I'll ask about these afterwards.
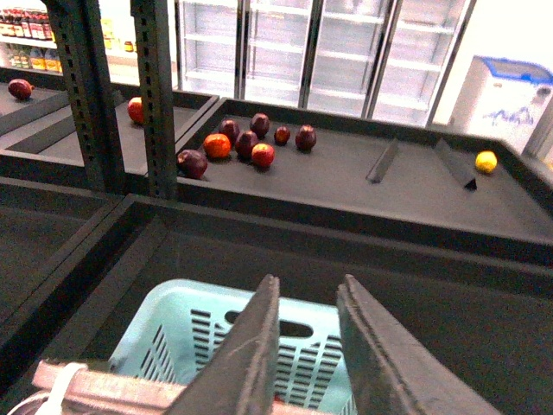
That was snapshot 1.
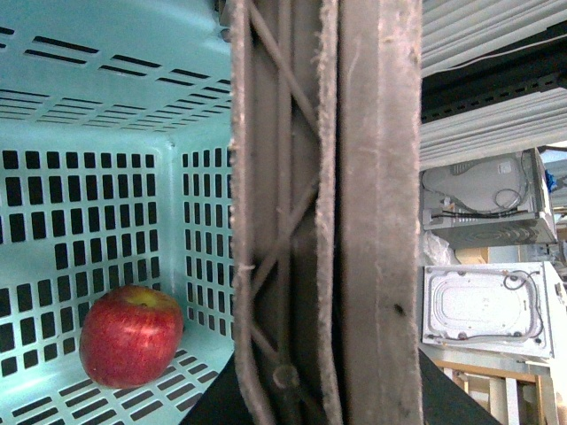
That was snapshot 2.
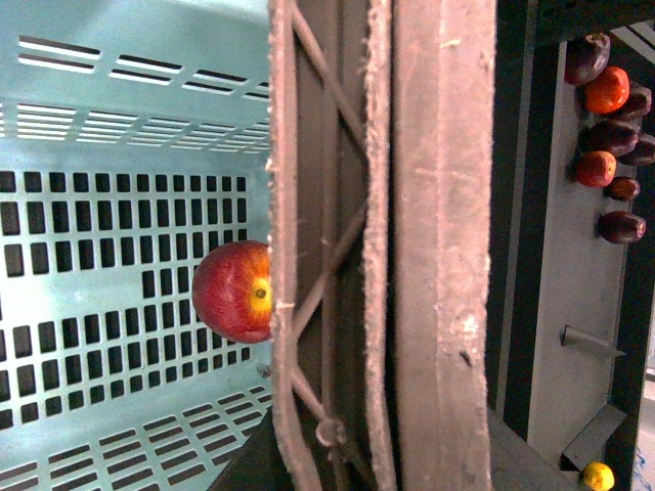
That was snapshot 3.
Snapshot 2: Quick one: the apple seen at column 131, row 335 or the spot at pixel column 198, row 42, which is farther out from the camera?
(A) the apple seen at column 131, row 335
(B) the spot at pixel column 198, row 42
A
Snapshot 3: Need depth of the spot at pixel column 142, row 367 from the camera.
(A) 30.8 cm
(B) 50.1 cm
A
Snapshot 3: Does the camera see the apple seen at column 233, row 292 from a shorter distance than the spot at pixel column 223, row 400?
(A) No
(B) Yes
B
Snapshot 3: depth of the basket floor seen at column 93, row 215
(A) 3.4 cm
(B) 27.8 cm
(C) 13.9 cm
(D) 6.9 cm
B
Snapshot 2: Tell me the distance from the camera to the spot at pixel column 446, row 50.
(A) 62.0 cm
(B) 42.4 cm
A
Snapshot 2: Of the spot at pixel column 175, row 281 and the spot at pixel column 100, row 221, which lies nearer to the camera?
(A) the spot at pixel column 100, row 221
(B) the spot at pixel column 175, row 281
A
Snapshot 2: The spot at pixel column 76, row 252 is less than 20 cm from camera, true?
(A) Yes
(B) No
B
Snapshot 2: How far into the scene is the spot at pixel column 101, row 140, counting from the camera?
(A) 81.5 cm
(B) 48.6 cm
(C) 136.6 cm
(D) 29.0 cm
D
